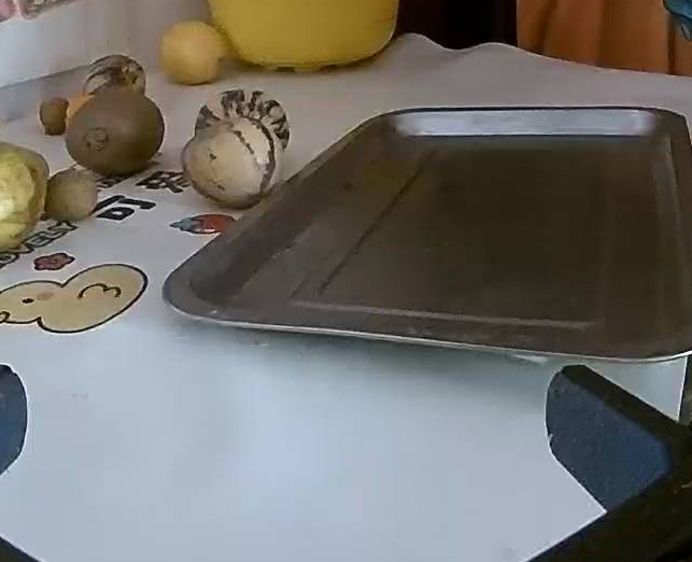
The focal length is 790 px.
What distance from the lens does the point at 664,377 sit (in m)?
0.257

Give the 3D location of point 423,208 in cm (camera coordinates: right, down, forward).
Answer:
(3.9, -3.6, 40.6)

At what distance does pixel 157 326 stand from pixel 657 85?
0.508 m

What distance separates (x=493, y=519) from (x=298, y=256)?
7.23 inches

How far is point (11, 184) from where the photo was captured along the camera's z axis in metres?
0.340

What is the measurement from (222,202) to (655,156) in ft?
0.815

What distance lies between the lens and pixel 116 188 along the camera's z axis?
1.465 feet

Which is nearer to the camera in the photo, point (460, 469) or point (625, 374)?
point (460, 469)

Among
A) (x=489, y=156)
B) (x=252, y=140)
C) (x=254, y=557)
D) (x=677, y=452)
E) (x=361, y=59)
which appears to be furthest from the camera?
(x=361, y=59)

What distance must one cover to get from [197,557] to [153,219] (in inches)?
9.48

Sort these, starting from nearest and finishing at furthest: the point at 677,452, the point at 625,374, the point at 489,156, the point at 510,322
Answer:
the point at 677,452, the point at 625,374, the point at 510,322, the point at 489,156

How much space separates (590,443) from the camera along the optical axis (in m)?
0.113

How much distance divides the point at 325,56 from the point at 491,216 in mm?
354

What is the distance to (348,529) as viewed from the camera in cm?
20.4

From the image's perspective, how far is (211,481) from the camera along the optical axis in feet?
0.725

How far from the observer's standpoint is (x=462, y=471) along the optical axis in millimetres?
223

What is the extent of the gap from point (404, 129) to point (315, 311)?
261 mm

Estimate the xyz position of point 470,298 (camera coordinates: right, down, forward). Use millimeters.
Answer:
(49, 7, 316)

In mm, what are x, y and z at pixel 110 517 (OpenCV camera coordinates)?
(-62, 65, 206)

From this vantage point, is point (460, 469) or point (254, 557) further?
point (460, 469)

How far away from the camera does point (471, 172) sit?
17.58 inches

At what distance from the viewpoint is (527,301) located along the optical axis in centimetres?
30.9

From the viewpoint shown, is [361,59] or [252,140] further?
[361,59]
